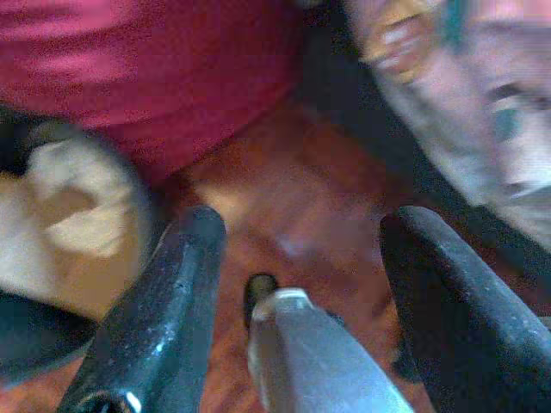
Pick the nearer of the spot at pixel 146,133 and the wooden floor located at 283,206. Return JSON. Answer: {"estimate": "spot at pixel 146,133"}
Measure the straight-line distance from the spot at pixel 236,53 to the wooden floor located at 283,206. Give it in centimeters. Return JSON. Answer: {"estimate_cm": 30.7}
Measured from the camera, is the spot at pixel 136,25 farther than the spot at pixel 109,211? Return JSON. Answer: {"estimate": false}
